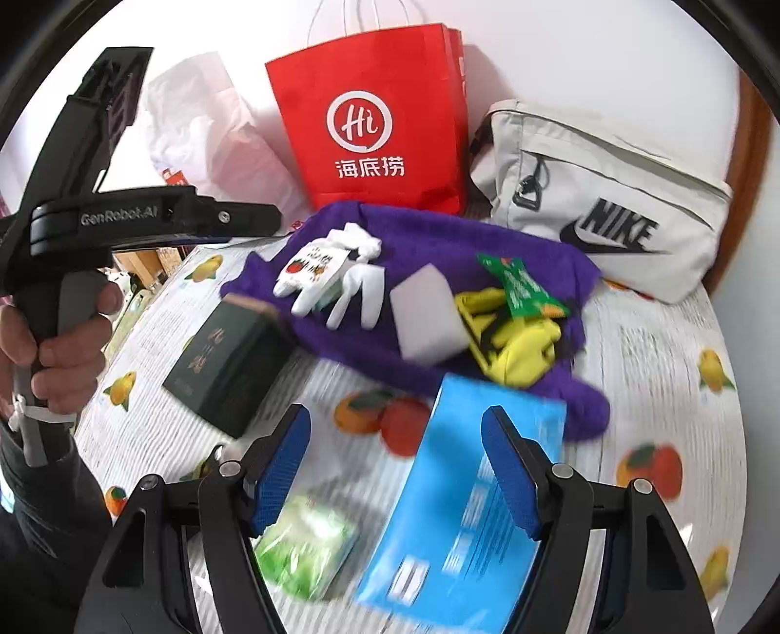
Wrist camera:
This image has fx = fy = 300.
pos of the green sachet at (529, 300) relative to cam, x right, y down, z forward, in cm (11.4, -2.7, 23.9)
